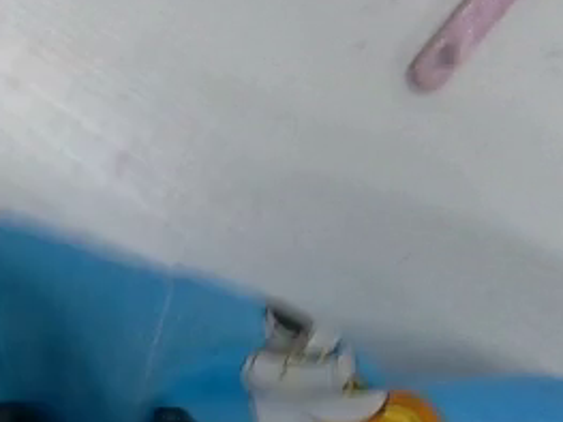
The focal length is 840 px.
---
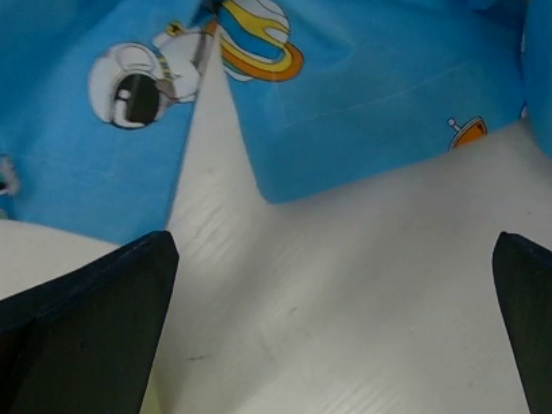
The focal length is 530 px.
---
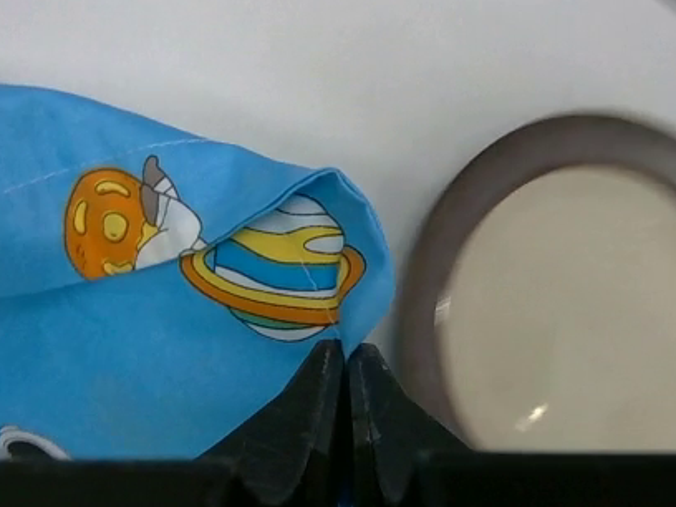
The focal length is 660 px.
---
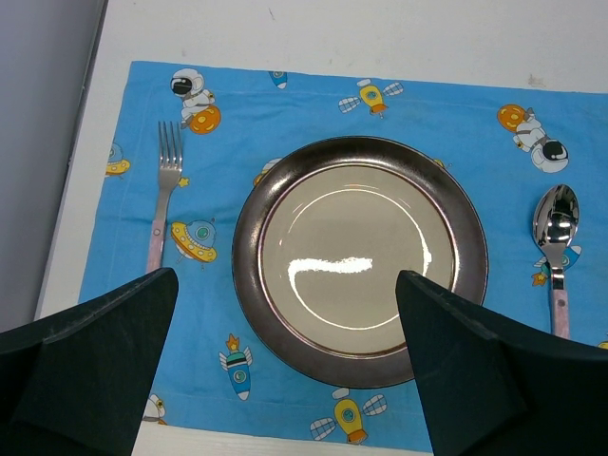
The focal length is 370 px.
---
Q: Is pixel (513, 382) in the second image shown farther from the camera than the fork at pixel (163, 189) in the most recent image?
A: No
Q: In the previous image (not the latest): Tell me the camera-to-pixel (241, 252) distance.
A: 25.0 centimetres
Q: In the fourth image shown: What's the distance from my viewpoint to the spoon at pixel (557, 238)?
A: 33.5 centimetres
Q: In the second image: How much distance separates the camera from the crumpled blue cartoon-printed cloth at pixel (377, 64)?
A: 19.8 centimetres
